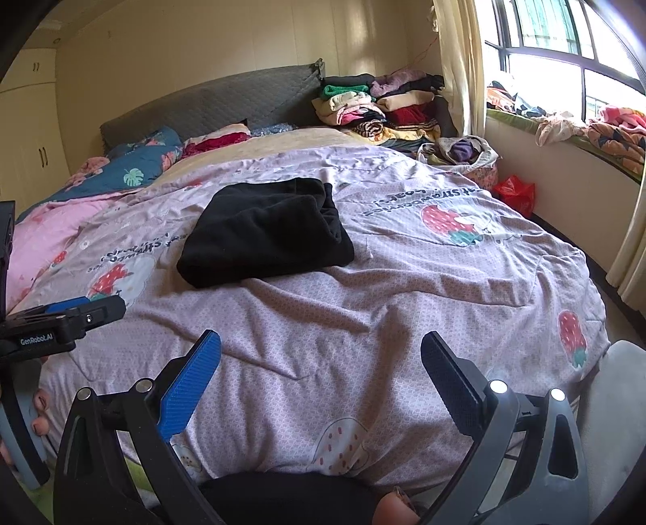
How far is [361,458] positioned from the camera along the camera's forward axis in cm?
13.2

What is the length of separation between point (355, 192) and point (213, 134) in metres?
1.679

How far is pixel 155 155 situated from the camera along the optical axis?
3.385 ft

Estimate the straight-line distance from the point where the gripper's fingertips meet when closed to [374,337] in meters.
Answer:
0.095

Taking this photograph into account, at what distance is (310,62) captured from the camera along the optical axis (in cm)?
175.6

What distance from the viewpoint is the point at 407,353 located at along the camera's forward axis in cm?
17.6

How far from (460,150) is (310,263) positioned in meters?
1.469

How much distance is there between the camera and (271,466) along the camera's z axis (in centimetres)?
13.6

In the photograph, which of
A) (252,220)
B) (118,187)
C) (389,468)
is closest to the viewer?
(389,468)

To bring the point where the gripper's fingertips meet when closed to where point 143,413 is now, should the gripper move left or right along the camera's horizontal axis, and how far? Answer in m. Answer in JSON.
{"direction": "left", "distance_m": 0.054}

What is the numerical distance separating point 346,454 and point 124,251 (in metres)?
0.510

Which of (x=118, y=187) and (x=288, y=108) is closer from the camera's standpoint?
(x=118, y=187)

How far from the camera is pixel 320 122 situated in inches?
73.72

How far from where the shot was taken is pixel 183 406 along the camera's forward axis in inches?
2.68

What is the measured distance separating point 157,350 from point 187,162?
142.5 centimetres

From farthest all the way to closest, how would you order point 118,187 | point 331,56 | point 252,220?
point 331,56, point 118,187, point 252,220

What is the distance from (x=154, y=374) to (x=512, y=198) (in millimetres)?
1651

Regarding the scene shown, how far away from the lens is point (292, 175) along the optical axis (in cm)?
59.7

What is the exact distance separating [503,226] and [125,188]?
132.3 cm

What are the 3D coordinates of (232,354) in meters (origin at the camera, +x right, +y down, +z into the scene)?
(-0.079, 0.080, 0.201)

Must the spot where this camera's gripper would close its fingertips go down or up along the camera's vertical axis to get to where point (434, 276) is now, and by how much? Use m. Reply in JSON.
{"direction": "up", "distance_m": 0.025}

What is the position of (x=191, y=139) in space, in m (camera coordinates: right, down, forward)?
(-0.990, -0.961, 1.541)

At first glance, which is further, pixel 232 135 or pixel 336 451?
pixel 232 135

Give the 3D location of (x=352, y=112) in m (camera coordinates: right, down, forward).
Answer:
(0.214, -1.043, 1.463)

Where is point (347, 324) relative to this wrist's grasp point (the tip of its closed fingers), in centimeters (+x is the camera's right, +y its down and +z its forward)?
(2.2, 1.6, 8.8)

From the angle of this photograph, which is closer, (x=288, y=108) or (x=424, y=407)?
(x=424, y=407)

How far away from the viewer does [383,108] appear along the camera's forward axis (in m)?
1.461
